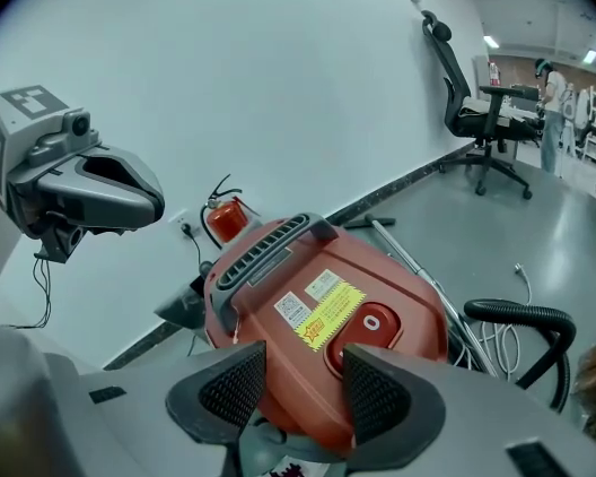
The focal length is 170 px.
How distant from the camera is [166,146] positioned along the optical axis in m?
0.47

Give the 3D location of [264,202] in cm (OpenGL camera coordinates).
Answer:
(-13.8, 14.9, -70.2)

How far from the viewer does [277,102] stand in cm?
55.6

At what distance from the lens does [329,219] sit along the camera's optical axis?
86.6 centimetres

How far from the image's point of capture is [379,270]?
0.447 feet

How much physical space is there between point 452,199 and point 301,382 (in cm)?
121.6

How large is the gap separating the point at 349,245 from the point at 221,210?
0.49 m

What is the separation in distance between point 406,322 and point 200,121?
2.379ft

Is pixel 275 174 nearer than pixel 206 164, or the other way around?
pixel 206 164

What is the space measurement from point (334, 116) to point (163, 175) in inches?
27.95

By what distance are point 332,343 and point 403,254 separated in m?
0.60

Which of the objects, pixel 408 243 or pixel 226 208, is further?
pixel 408 243

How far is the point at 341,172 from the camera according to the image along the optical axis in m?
0.79

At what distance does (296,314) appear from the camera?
128 mm

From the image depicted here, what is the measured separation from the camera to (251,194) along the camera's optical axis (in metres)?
0.67

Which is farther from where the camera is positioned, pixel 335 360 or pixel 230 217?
pixel 230 217

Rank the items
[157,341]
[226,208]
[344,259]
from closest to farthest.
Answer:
[344,259], [226,208], [157,341]

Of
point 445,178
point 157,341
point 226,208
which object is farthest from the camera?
point 445,178

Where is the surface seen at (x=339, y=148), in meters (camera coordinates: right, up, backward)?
(0.185, 0.415, -0.734)

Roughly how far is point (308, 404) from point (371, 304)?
83 millimetres

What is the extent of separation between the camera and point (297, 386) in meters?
0.09

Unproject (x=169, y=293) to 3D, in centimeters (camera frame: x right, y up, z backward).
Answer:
(-58.9, -23.6, -65.1)

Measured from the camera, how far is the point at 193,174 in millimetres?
547
